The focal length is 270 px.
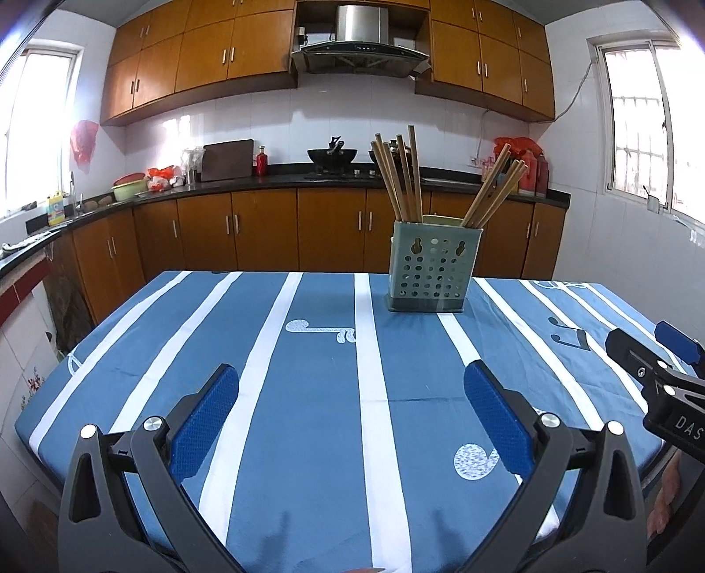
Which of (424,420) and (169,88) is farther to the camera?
(169,88)

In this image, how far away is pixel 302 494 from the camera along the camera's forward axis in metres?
0.16

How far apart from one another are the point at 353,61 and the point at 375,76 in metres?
0.32

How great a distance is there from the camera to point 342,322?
394 millimetres

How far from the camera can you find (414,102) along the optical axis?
1.70 metres

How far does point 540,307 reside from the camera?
44.8cm

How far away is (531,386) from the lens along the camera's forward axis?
263mm

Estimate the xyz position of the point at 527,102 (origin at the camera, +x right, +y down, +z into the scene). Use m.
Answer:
(1.321, -1.378, 1.371)

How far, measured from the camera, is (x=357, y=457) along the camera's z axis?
7.77 inches

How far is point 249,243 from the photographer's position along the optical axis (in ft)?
4.90

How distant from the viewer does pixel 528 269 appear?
1.72 meters

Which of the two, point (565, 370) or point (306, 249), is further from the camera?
point (306, 249)

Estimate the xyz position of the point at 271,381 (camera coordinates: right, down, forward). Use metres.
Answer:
(-0.087, 0.104, 0.277)

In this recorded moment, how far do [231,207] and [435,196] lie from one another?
1.17 m

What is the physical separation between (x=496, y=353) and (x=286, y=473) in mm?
298

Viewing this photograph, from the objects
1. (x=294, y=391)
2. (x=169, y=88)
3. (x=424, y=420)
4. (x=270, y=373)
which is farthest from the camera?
(x=169, y=88)

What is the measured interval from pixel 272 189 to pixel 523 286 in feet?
4.25
